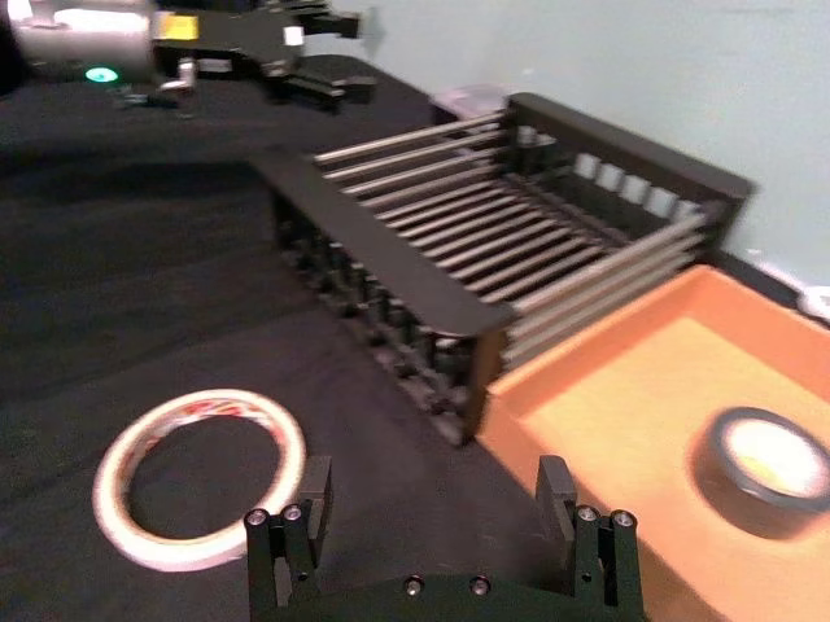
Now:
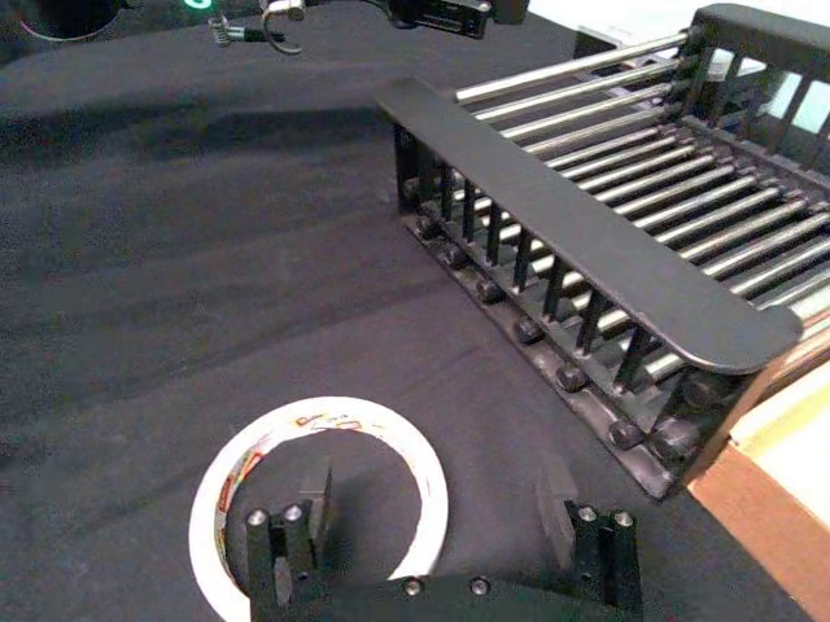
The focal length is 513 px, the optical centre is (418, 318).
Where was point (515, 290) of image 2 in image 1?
[364, 306]
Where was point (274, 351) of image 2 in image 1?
[169, 360]
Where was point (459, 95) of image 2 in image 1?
[321, 157]
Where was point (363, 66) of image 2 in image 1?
[255, 124]
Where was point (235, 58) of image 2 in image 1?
[134, 117]
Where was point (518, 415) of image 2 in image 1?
[362, 396]
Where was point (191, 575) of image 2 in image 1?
[99, 529]
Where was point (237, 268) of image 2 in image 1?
[137, 296]
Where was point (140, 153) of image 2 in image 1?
[41, 197]
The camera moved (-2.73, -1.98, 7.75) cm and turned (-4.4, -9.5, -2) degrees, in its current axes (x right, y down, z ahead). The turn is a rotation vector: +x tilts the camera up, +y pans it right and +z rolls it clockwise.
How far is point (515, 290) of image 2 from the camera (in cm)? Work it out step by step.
In image 1: (364, 306)
Lens distortion: small
Without the rotation = (364, 306) rotated by (4.4, 9.5, 2) degrees = (450, 266)
Shift in x = 450 - 515 = -65 px
Pixels from centre = 450 - 418 = 32 px
Depth = (focal length * move right - pixels from centre * move ahead) / shift = (513 * (-2.73) - 32 * 7.75) / (-65) = (-1400.49 - 248) / (-65) = -1648.49 / (-65) = 25.4 cm
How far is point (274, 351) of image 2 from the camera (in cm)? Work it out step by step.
In image 1: (169, 360)
Lens distortion: small
Without the rotation = (169, 360) rotated by (4.4, 9.5, 2) degrees = (267, 312)
Shift in y = 312 - 351 = -39 px
Pixels from centre = 312 - 318 = -6 px
Depth = (focal length * move down - pixels from centre * move ahead) / shift = (513 * (-1.98) - (-6) * 7.75) / (-39) = (-1015.74 - (-46.5)) / (-39) = -969.24 / (-39) = 24.9 cm
